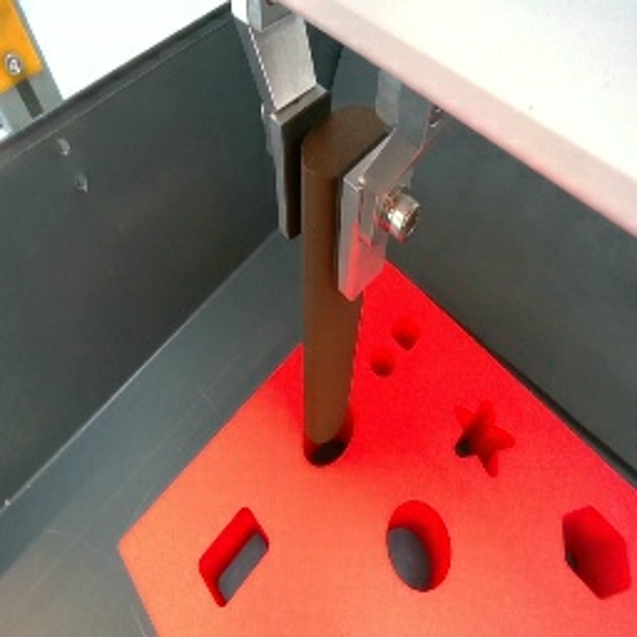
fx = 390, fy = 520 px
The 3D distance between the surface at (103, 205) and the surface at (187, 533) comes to 17 centimetres.
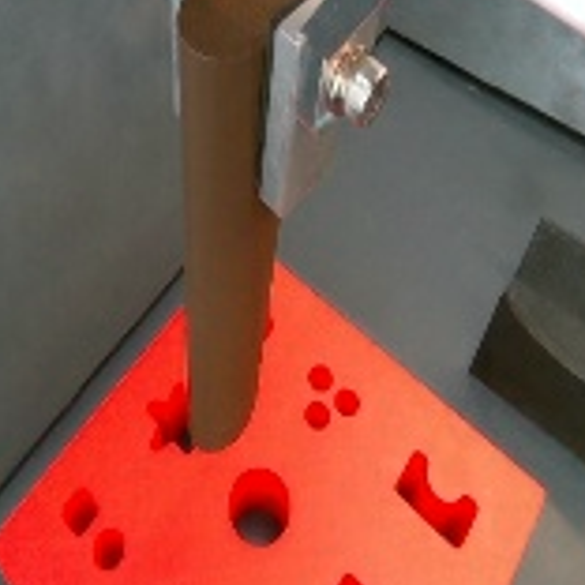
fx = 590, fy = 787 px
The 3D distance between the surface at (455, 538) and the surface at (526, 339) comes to 11 centimetres.
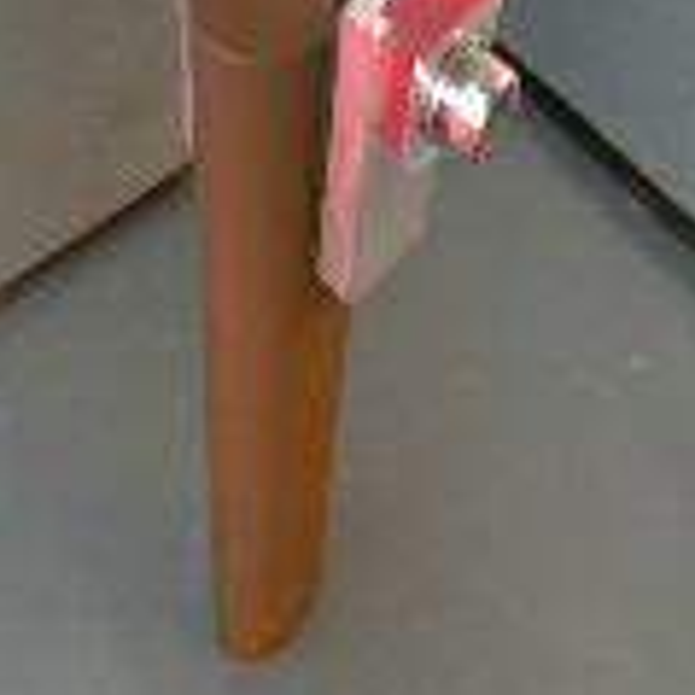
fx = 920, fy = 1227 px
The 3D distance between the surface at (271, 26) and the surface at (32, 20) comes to 18 centimetres.
